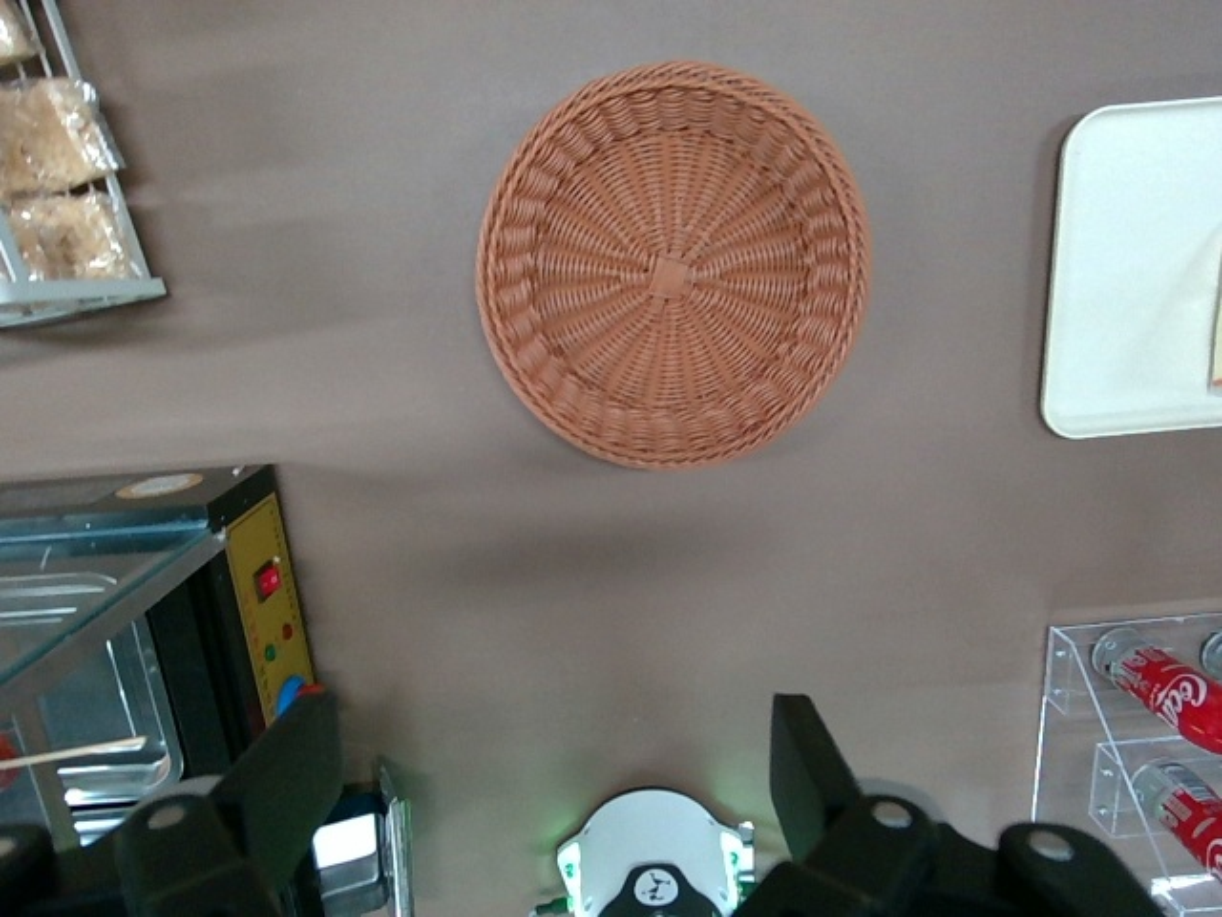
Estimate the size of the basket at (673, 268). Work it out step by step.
Physical span ≈ 28.9 cm
Edge pixels: (673, 63), (673, 467)
Span in pixels = 467 − 63 = 404 px
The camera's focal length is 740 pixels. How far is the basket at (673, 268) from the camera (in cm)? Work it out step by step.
Distance = focal length × physical span / span in pixels = 740 × 28.9 / 404 = 52.9 cm
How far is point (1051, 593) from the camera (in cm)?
69.3
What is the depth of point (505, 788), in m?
0.739
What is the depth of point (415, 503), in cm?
65.2
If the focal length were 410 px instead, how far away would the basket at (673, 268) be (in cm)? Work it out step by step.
Distance = focal length × physical span / span in pixels = 410 × 28.9 / 404 = 29.3 cm
